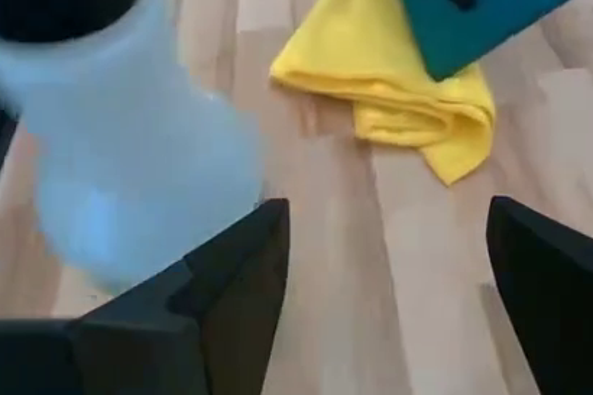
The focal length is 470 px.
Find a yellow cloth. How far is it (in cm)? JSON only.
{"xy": [349, 58], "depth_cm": 33.2}
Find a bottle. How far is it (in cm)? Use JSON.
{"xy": [151, 159], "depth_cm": 12.2}
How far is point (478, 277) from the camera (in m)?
0.263
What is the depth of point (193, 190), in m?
0.137
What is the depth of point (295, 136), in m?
0.316
